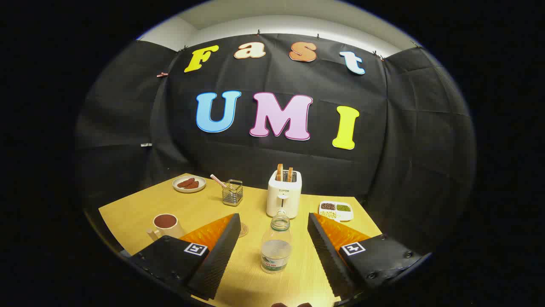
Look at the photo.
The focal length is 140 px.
What is the distance between the camera and the surface at [291, 153]?
=> 80.1 cm
What's the as-the-crow-flies distance from the surface at [386, 196] to the surface at [213, 116]?
=> 128.4 cm
Locate the white toaster and estimate the distance from the camera (centimeters).
=> [284, 194], 47.8 cm
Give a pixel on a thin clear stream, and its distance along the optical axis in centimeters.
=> This image doesn't seem to have a thin clear stream in it.
